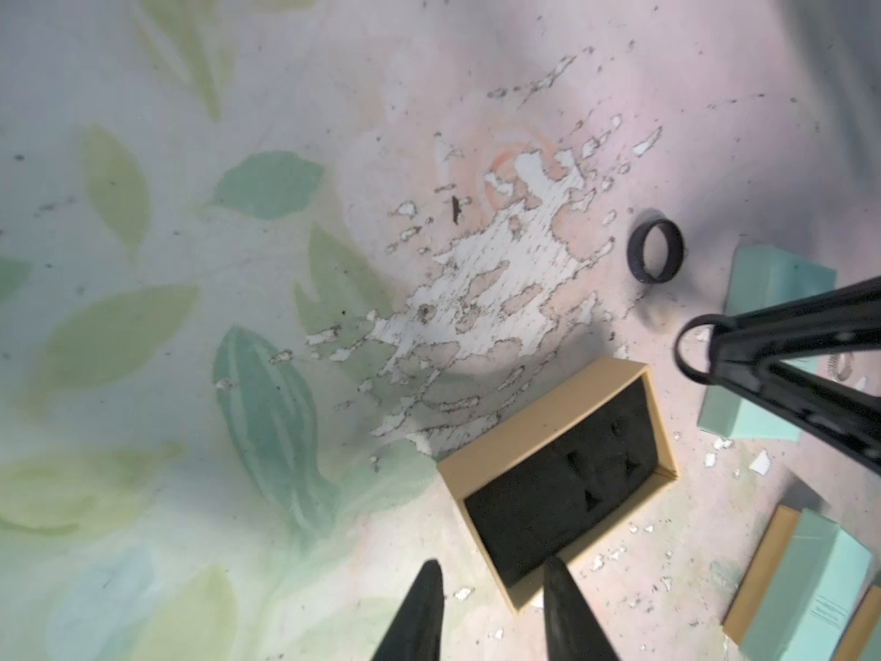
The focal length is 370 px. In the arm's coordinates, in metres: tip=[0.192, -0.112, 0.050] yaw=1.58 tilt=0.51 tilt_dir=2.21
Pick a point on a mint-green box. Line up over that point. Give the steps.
Mint-green box: pixel (774, 278)
Spot straight below the gripper: (468, 523)
Gap right in the image ≈ 0.137 m
Gap up in the image ≈ 0.068 m
Image right, in the arm's axes = (cos(yaw), sin(yaw)) = (cos(1.58), sin(1.58)) = (-0.009, 1.000)
Image up, in the arm's axes = (-sin(yaw), cos(yaw)) = (-1.000, -0.009)
Move = gap right × image right + gap up × image up = 0.137 × (-0.009, 1.000) + 0.068 × (-1.000, -0.009) = (-0.069, 0.136) m
Target = tip + move = (0.192, -0.112) + (-0.069, 0.136) = (0.123, 0.024) m
Distance to move = √((-0.069)² + 0.136²) = 0.153 m
Lined up before moving (within 0.02 m)? 0.153 ≥ 0.02, so no
